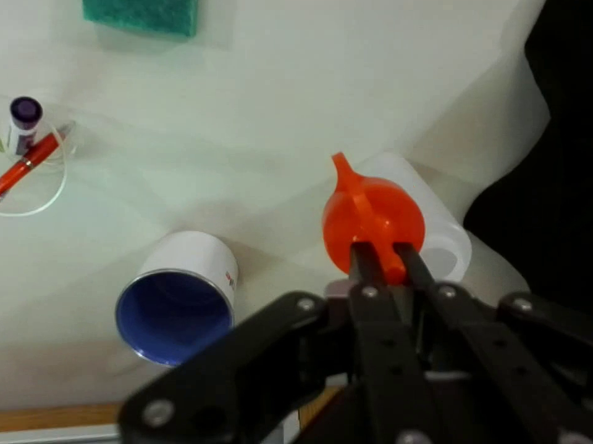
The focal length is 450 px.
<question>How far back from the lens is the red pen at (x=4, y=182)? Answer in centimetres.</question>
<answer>34.8 cm.</answer>
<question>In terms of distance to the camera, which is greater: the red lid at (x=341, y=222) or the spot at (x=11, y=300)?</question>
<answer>The spot at (x=11, y=300).</answer>
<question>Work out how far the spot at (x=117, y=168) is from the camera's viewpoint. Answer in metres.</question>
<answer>0.412 m.</answer>
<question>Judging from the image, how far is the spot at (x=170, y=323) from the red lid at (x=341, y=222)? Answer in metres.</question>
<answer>0.295 m.</answer>
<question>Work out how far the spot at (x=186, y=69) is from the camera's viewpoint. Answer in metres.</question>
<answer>0.381 m.</answer>
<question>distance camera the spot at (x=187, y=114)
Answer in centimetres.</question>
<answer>39.5 cm.</answer>
